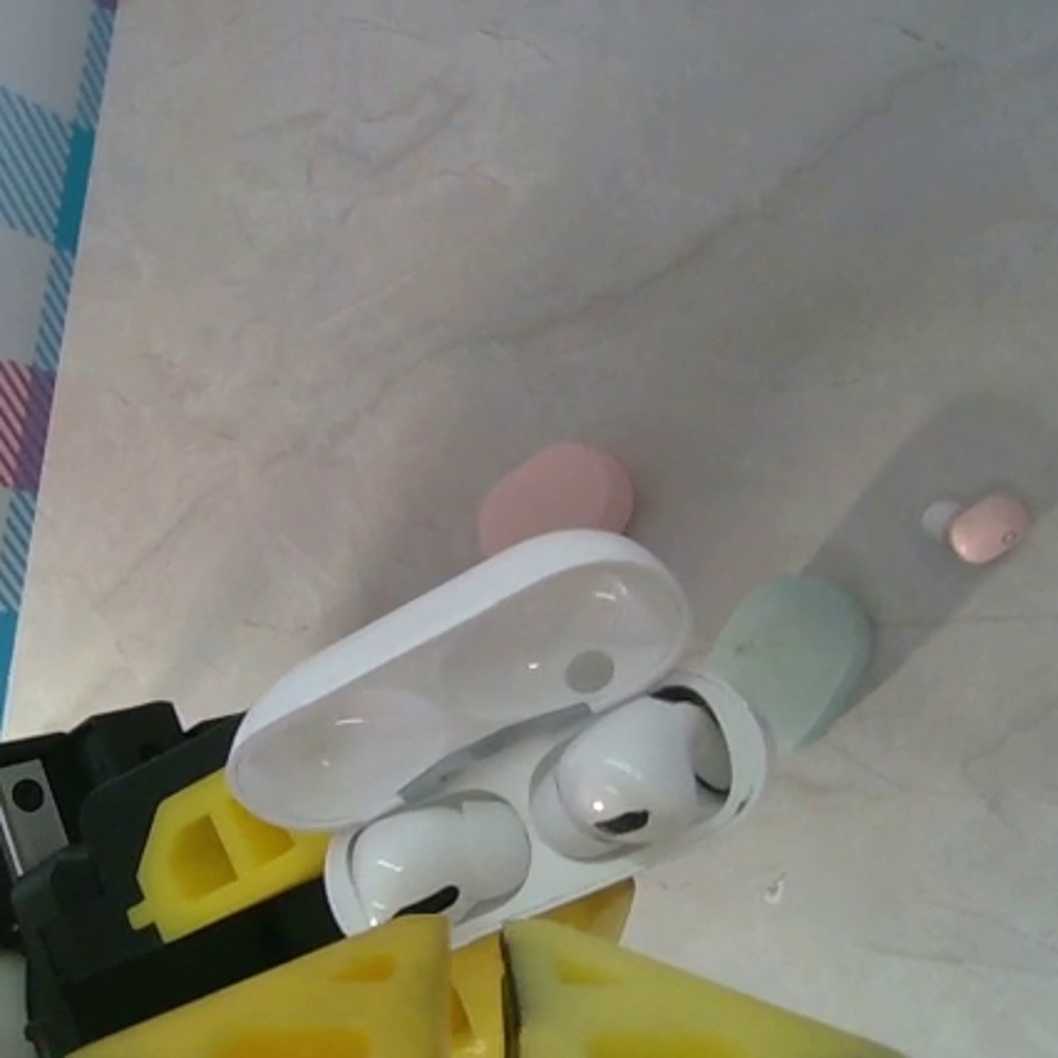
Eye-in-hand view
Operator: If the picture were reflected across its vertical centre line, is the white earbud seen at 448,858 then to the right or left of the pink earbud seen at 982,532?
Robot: right
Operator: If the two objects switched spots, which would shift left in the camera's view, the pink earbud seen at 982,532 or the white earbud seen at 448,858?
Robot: the pink earbud
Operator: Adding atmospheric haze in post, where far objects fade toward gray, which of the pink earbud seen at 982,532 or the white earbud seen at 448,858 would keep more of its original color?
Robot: the white earbud
